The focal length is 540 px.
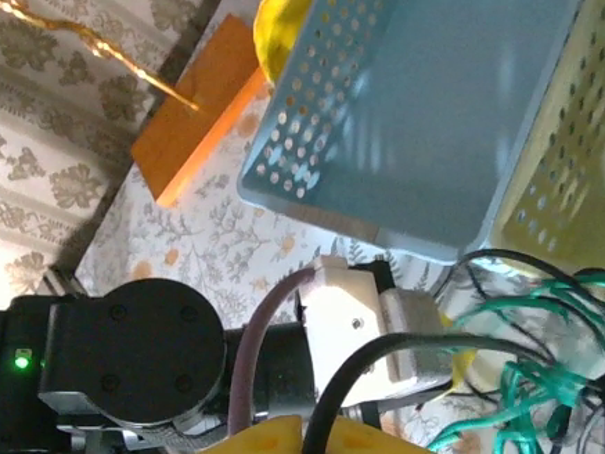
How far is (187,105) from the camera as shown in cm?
63.2

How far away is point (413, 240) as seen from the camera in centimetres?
30.0

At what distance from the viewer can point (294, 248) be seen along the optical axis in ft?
1.555

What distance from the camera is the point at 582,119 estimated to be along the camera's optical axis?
0.300 metres

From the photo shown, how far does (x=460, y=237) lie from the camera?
0.373m

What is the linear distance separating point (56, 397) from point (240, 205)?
1.152 feet

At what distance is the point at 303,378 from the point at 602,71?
23.7cm

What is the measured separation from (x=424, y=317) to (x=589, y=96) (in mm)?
167

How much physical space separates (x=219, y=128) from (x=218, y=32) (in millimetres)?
134

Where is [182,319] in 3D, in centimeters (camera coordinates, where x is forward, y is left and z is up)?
(21.3, 4.8, -3.6)

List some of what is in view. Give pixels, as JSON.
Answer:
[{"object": "green cable", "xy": [533, 393]}]

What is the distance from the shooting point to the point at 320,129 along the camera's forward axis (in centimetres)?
45.8

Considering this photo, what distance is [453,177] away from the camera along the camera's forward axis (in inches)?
15.45

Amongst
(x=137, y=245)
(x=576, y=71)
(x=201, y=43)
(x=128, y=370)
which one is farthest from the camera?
(x=201, y=43)

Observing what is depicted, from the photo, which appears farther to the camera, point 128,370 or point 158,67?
point 158,67

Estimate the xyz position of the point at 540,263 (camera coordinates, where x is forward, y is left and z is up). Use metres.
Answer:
(0.268, -0.119, -0.018)

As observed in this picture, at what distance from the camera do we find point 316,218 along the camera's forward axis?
351mm

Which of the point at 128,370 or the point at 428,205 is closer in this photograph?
the point at 128,370
